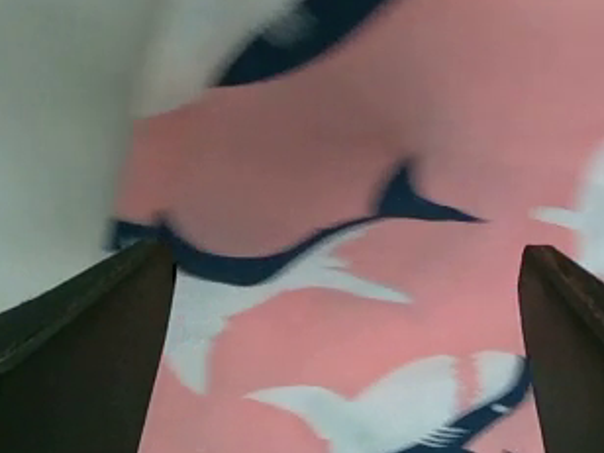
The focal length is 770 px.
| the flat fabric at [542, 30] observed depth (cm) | 19 |
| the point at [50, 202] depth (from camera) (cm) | 23 |
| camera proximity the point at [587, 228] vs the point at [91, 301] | point at [91, 301] |
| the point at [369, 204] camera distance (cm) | 22 |
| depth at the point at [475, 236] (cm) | 23 |
